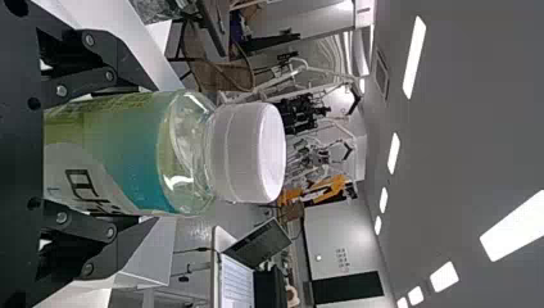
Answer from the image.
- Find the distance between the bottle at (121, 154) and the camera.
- 0.119 meters
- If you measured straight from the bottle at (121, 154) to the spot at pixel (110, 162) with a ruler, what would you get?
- 0.007 meters
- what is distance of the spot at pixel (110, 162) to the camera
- 0.121 meters
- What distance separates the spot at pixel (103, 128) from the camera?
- 0.122 meters
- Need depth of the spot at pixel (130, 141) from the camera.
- 0.117 meters
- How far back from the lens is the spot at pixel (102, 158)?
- 0.122 meters
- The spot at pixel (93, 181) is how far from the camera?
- 0.126 meters
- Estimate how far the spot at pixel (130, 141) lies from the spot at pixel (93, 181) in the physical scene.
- 0.030 meters
